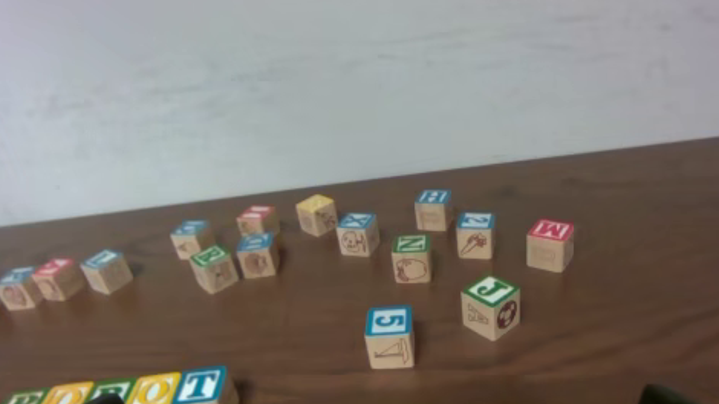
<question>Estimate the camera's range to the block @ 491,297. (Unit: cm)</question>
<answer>33.9 cm</answer>
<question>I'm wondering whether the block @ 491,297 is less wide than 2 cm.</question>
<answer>no</answer>
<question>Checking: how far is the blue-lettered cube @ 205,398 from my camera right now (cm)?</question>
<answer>29.7 cm</answer>
